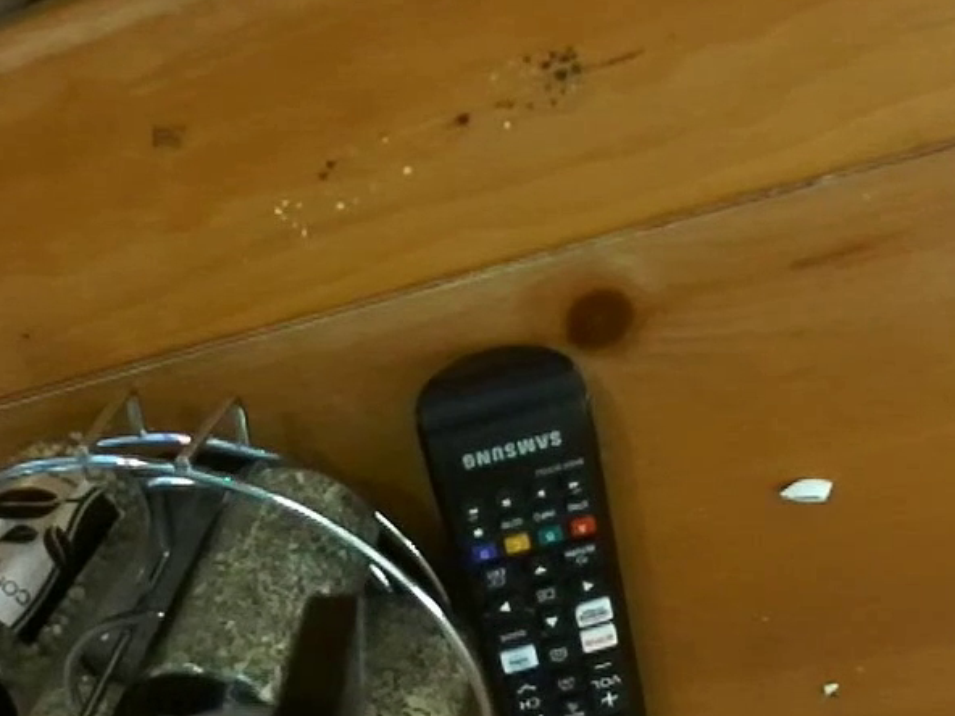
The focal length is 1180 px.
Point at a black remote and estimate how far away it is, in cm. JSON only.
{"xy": [541, 591], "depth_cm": 32.4}
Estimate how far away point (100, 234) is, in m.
0.304
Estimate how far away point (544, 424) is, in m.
0.299
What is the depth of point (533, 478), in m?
0.306
